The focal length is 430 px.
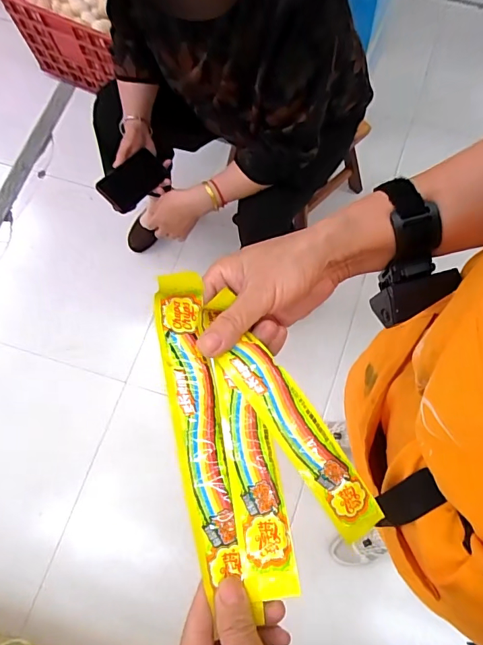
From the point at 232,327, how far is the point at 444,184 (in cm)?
18.8

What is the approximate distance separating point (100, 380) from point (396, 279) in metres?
1.163

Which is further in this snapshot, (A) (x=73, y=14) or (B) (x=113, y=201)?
(A) (x=73, y=14)

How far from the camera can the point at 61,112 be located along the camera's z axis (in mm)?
1751

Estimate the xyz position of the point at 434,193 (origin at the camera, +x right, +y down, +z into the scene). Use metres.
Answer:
(0.142, -0.091, 0.316)

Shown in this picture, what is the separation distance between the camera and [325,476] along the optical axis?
28.4cm

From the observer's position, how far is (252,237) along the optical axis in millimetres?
1032

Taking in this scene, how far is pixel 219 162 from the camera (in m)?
1.321

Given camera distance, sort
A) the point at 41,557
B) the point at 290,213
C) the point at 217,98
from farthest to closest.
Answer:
the point at 41,557, the point at 290,213, the point at 217,98

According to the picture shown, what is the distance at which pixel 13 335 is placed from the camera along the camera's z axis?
4.566 feet

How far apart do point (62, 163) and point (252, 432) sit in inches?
64.11

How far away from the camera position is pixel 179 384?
290 millimetres

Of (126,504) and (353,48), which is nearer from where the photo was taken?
(353,48)

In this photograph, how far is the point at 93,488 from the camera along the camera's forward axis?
1.250 metres

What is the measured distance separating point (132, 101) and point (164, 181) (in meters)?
0.174

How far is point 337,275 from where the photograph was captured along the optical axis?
0.328 meters

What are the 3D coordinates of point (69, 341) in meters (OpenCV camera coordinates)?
(-0.528, 0.075, 1.395)

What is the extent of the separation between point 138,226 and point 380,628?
144.8 centimetres

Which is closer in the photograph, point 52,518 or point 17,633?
point 17,633

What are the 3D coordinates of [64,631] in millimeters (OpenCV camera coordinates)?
(-452, 795, 1028)

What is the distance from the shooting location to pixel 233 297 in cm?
31.0

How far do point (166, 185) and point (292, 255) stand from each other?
78.4 cm

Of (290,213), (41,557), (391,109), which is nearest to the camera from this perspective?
(290,213)
